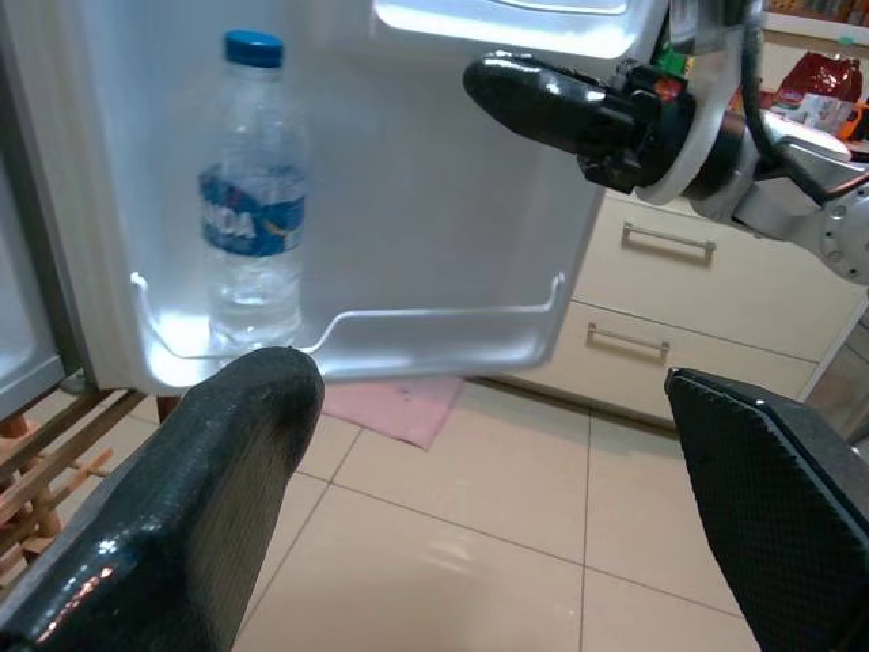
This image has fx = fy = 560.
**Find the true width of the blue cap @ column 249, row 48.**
That'd be about 16 millimetres.

